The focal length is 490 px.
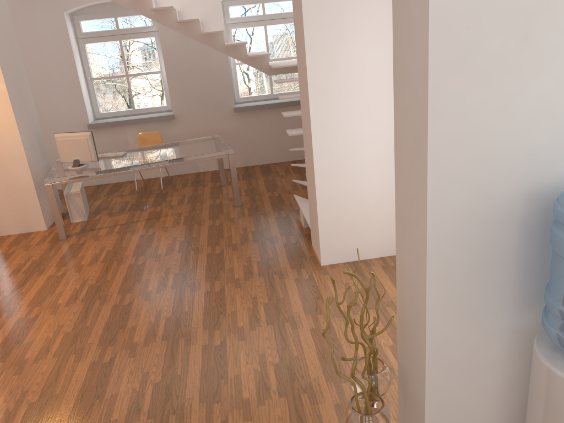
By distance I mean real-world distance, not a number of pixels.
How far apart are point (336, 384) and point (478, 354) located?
1219 millimetres

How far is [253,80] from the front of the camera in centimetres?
980

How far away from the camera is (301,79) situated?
14.1ft

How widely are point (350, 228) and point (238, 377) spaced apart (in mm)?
1827

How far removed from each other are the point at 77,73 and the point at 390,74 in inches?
209

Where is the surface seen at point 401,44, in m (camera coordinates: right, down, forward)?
(0.45, -0.62, 1.83)

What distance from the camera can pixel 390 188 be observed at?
4.40 meters

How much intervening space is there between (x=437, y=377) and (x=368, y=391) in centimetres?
30

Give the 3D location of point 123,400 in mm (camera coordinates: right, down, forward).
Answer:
(-1009, 1201, 3101)

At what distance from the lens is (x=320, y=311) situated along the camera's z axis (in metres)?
3.85

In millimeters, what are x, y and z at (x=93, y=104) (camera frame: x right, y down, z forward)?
(-3045, -1734, 7906)

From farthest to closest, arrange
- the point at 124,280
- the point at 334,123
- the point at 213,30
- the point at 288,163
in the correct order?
the point at 288,163 → the point at 213,30 → the point at 124,280 → the point at 334,123

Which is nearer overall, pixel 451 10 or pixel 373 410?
pixel 451 10

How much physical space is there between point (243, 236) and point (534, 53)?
4.08 m

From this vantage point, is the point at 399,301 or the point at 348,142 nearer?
the point at 399,301

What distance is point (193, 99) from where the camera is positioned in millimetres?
7755

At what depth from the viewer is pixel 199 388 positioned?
10.3ft

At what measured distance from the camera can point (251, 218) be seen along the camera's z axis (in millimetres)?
5894

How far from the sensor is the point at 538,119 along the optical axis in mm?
1721

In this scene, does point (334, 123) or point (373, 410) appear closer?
point (373, 410)

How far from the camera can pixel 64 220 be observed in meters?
6.52

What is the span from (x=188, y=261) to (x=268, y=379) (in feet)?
6.79

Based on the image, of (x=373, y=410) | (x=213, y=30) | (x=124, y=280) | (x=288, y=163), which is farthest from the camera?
(x=288, y=163)
